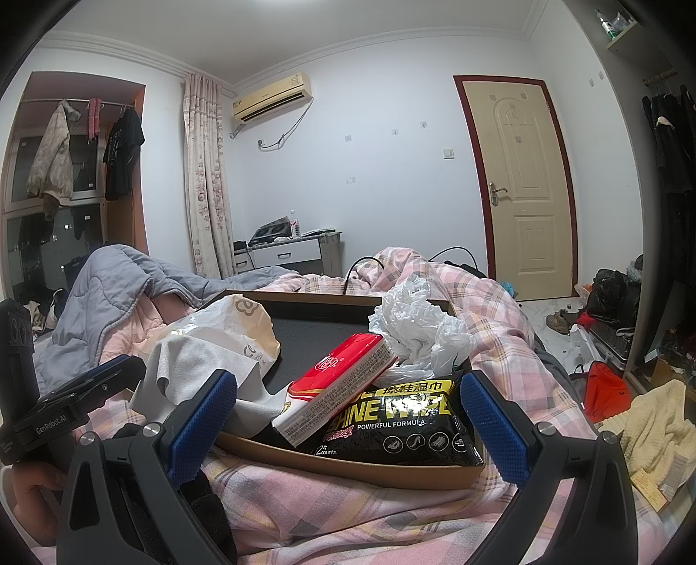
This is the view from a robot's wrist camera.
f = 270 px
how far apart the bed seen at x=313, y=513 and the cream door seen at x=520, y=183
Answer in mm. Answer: 2404 millimetres
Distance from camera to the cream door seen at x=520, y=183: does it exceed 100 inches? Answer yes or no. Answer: No.
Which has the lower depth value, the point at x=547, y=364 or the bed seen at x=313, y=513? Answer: Should be the bed seen at x=313, y=513.
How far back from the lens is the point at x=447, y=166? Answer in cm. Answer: 187.6 centimetres from the camera.
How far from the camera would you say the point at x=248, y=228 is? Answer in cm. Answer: That's 250.5 centimetres.
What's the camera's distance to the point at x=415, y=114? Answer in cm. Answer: Somewhere near 180.5 centimetres.
